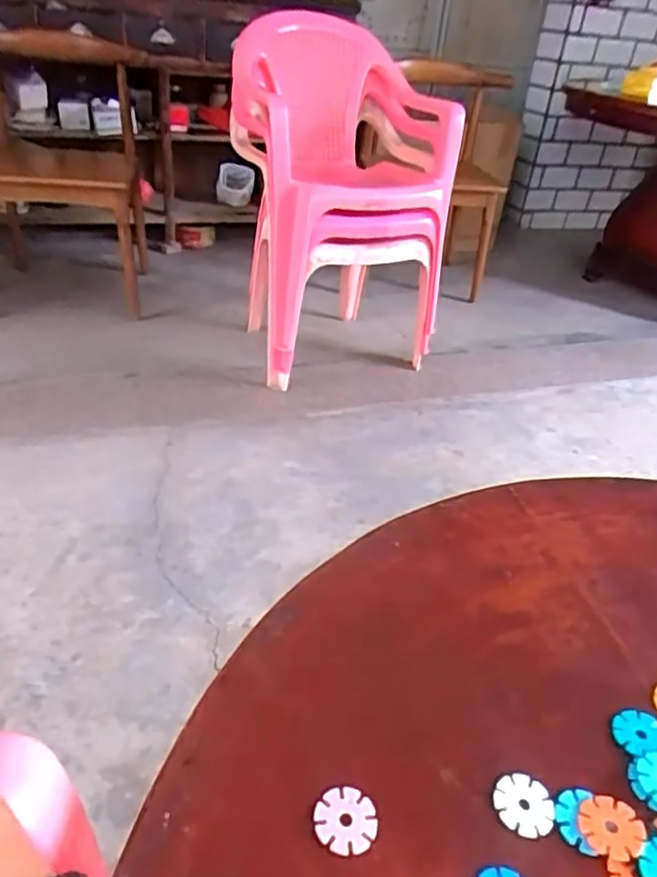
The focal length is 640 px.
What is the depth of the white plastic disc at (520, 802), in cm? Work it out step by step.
Edge pixels: (523, 773), (523, 838)
Real size ≈ 3.5 cm
Size in the image = 838 - 773 = 65 px
Depth = focal length * real size / size in the image = 640 * 3.5 / 65 = 34.5 cm
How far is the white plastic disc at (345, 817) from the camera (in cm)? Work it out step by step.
Edge pixels: (345, 786), (345, 857)
Real size ≈ 3.7 cm
Size in the image = 857 - 786 = 71 px
Depth = focal length * real size / size in the image = 640 * 3.7 / 71 = 33.4 cm
